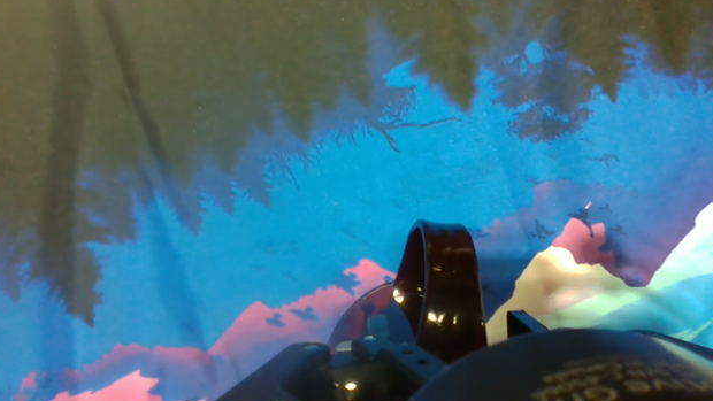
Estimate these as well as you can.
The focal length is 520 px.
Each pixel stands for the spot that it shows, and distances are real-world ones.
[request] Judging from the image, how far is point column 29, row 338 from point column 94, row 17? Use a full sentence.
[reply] A string stretched from point column 29, row 338 to point column 94, row 17 would measure 21.0 cm.
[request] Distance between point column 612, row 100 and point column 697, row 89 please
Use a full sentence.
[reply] distance from point column 612, row 100 to point column 697, row 89 is roughly 5.9 cm
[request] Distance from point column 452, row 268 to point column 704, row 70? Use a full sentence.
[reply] The distance from point column 704, row 70 to point column 452, row 268 is 25.6 cm.
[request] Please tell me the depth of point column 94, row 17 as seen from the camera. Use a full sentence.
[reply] Measured from the camera, point column 94, row 17 is 33.3 cm away.
